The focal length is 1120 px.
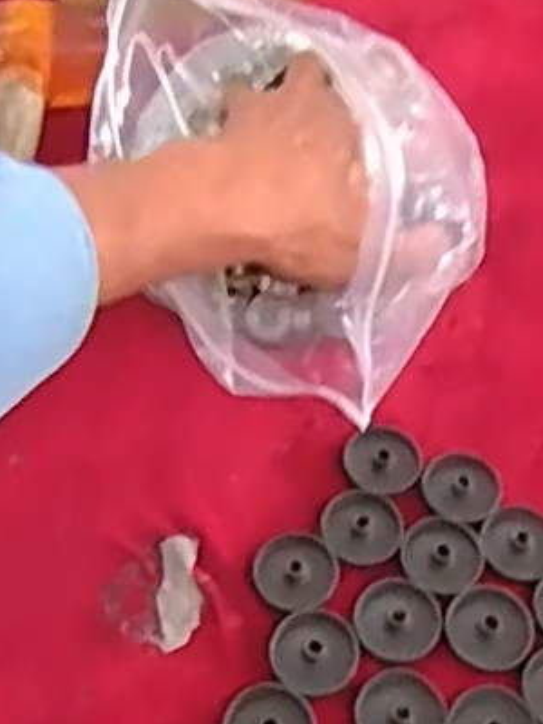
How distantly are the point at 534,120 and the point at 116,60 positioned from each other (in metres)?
0.267

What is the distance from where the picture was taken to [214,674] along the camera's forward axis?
433 mm

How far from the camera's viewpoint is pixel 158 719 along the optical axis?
16.63 inches

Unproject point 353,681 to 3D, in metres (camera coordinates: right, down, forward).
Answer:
(0.031, 0.120, 0.427)

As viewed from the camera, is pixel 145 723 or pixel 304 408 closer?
pixel 145 723

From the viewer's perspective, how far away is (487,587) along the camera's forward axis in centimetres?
45.0

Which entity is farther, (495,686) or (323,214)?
(323,214)

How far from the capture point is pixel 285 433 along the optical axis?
0.494 metres

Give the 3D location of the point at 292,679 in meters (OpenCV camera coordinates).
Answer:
(0.008, 0.119, 0.427)

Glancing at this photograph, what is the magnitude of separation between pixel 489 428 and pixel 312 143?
0.149 metres

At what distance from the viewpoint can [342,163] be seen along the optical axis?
1.587 ft

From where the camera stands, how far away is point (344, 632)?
17.24 inches

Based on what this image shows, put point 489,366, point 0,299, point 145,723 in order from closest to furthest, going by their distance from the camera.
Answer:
point 0,299 < point 145,723 < point 489,366

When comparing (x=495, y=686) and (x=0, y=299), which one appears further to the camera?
(x=495, y=686)

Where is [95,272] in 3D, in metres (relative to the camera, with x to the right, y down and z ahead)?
(-0.063, -0.032, 0.400)

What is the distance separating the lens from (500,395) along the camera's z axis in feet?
1.678

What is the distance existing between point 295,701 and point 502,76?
1.300 ft

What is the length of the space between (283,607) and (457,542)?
0.076 m

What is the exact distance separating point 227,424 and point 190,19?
19.9cm

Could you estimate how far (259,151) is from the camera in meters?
0.472

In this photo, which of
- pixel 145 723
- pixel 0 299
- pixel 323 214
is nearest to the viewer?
pixel 0 299

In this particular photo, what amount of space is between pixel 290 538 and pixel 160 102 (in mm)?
231

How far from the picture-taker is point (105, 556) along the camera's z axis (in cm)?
46.4
